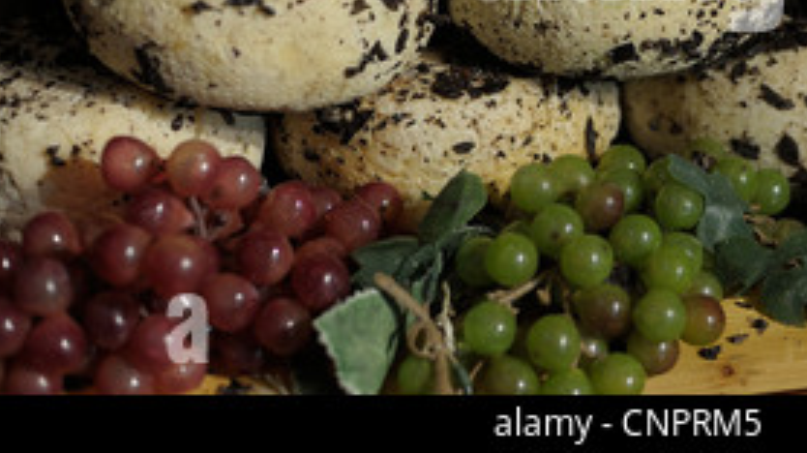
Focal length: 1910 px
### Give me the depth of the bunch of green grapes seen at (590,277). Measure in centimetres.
about 72.3 cm

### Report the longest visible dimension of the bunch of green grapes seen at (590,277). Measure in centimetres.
about 16.8 cm

